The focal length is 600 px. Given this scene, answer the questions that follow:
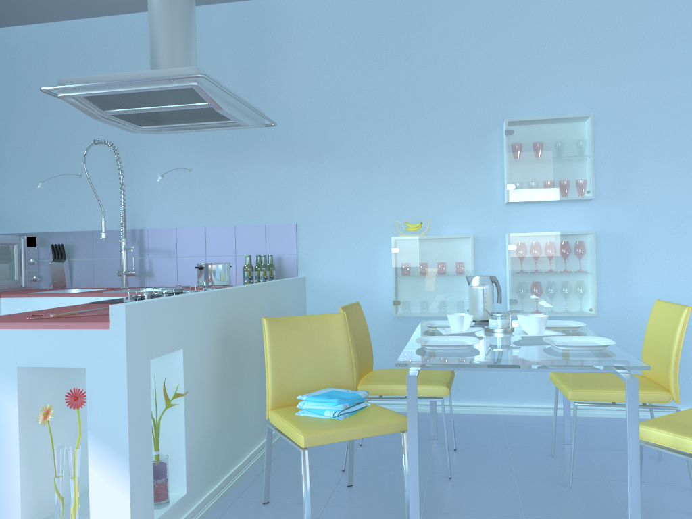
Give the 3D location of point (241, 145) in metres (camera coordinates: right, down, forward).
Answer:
(-0.64, -0.70, 3.70)

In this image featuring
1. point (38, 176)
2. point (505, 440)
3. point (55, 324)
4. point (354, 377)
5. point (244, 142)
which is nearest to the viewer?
point (55, 324)

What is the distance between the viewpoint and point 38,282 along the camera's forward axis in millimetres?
3968

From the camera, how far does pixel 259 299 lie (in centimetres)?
281

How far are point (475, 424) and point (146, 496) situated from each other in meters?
1.94

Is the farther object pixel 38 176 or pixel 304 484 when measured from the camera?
pixel 38 176

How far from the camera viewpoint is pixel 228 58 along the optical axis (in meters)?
3.71

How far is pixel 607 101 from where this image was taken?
329cm

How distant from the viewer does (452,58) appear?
3.44 meters

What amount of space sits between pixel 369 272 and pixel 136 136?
1740mm

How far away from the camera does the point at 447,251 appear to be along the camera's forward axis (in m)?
3.31

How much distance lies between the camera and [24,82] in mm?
3984

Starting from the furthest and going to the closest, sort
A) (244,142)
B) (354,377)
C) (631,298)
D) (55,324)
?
(244,142) → (631,298) → (354,377) → (55,324)

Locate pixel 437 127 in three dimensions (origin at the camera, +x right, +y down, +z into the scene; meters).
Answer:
(0.53, -0.76, 3.46)

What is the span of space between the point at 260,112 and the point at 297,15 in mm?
1138

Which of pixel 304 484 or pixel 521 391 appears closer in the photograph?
pixel 304 484

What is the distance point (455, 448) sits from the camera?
280 cm

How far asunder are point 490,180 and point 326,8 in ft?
4.67

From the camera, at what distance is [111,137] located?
3.87 m

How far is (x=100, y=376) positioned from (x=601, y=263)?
2.66m

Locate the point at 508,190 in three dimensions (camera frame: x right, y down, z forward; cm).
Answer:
(88, -37, 324)

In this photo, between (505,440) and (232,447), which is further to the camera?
(505,440)

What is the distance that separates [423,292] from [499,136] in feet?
3.25
